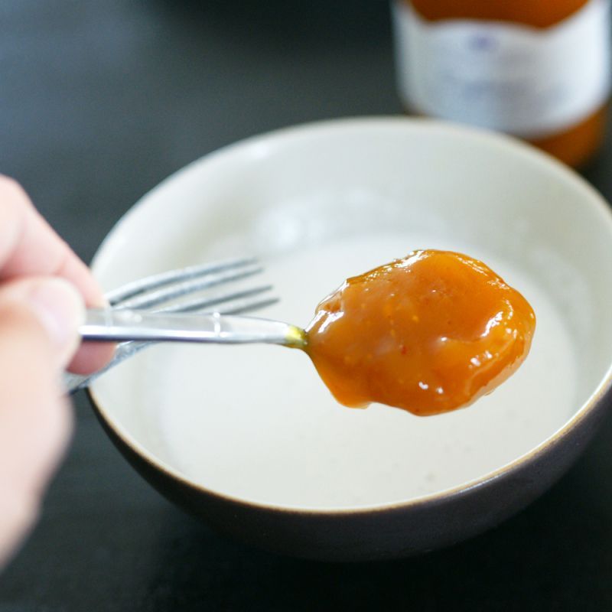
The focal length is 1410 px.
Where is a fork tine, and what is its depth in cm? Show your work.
Location: (174, 278)
Opposite edges: (106, 297), (253, 257)
Size in pixels = √((253 − 106)² + (297 − 257)²) = 152 px
Actual size ≈ 4.2 cm
Distance = focal length × actual size / size in pixels = 1410 × 4.2 / 152 = 39.0 cm
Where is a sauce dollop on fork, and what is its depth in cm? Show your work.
Location: (420, 333)
Opposite edges: (305, 349), (535, 317)
Size in pixels = √((535 − 305)² + (349 − 317)²) = 232 px
Actual size ≈ 5.4 cm
Distance = focal length × actual size / size in pixels = 1410 × 5.4 / 232 = 32.8 cm
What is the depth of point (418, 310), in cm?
32.9
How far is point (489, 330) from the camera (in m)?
0.329
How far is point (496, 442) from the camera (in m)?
0.367
